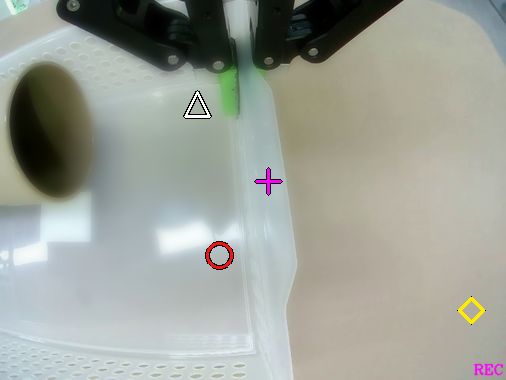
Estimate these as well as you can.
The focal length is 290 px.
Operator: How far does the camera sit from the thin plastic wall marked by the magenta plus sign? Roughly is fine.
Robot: Approx. 10 centimeters.
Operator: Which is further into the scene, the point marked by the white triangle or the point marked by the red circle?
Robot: The point marked by the white triangle.
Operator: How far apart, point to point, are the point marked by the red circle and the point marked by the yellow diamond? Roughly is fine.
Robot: Approx. 25 centimeters.
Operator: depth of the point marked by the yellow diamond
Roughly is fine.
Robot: Approx. 20 centimeters.
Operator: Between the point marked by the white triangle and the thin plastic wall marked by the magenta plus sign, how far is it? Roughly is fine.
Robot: Approx. 14 centimeters.
